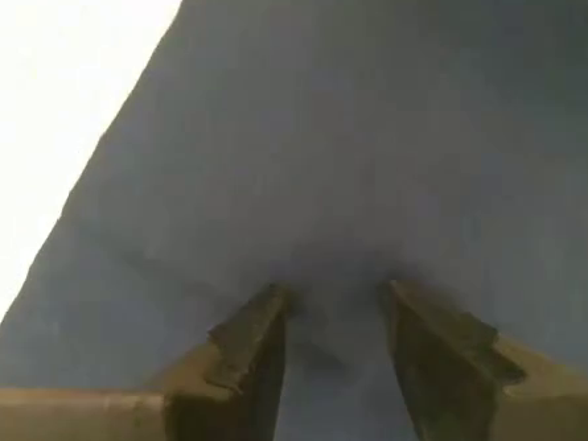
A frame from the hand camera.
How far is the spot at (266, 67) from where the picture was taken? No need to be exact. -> 12 centimetres
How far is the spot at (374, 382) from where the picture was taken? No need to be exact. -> 11 centimetres
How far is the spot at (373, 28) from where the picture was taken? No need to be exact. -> 12 centimetres
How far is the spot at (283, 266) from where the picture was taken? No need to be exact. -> 12 centimetres
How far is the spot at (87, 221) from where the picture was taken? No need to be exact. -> 12 centimetres
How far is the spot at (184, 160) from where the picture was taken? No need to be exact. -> 12 centimetres
